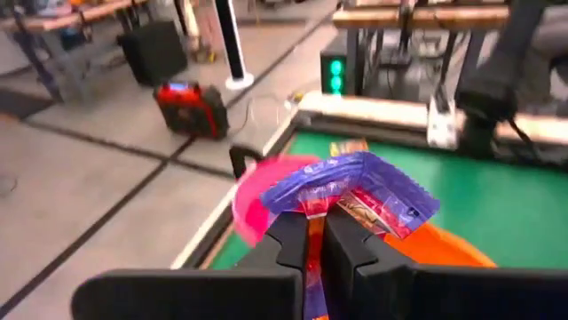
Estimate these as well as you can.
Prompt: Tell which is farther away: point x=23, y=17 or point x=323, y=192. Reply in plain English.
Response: In terms of distance to the camera, between point x=23, y=17 and point x=323, y=192 the larger belongs to point x=23, y=17.

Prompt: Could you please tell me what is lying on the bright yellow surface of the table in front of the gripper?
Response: The table's surface is actually green, and there are pink and orange items on it.

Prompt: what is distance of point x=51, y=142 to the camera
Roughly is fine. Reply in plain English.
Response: Along the camera's viewing axis, point x=51, y=142 is 2.6 meters out.

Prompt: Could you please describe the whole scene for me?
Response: A black gripper holds a shiny, crinkled wrapper over a table with a green surface, where pink and orange items also lie. Beyond the table is a grey floor with dark lines, a red and black device, and some wooden-topped tables or benches. Much of the background is blurry.

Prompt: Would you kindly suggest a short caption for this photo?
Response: Robot gripper holding a shiny wrapper

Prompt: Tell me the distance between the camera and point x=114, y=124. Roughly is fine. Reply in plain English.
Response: The scene depth at point x=114, y=124 is 2.7 meters.

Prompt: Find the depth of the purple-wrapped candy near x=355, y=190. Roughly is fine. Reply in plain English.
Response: Relative to the camera, the purple-wrapped candy near x=355, y=190 sits at a depth of 0.1 meters.

